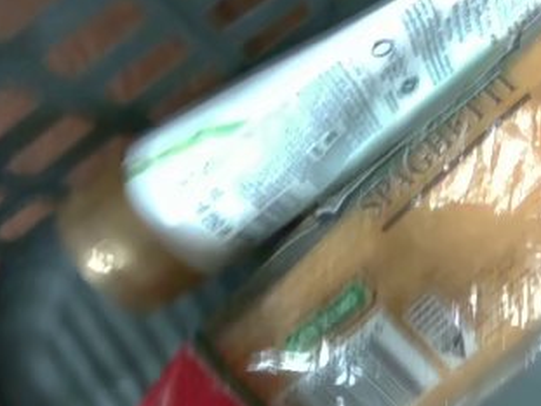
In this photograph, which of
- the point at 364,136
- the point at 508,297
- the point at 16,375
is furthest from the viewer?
the point at 16,375

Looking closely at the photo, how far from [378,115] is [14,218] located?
0.402 ft

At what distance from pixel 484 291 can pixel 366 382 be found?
42mm

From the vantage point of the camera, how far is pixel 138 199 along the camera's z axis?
171mm

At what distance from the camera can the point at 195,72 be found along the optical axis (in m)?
0.184

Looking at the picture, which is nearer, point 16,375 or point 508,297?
point 508,297

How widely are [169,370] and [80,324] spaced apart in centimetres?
7.3

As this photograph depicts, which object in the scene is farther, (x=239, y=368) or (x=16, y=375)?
(x=16, y=375)

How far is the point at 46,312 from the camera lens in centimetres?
23.2

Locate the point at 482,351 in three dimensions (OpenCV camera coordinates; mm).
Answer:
(60, 42, 149)

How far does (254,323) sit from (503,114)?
9.3 cm

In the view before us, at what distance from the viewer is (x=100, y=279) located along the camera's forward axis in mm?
176

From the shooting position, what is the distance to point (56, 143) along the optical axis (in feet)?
0.593

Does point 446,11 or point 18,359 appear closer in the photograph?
point 446,11

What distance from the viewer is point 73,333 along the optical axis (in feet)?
0.758

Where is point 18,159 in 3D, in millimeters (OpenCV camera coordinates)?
(-70, -12, 178)

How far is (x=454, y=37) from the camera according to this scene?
0.513 ft

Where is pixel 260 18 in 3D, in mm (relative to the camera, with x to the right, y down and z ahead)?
(-2, -55, 177)

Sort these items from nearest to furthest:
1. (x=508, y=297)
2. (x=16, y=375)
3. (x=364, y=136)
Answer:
(x=508, y=297)
(x=364, y=136)
(x=16, y=375)

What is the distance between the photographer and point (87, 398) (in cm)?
22.8

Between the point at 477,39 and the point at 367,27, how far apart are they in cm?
3.6

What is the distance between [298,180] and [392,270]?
38 millimetres

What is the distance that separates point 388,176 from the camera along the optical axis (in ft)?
0.538
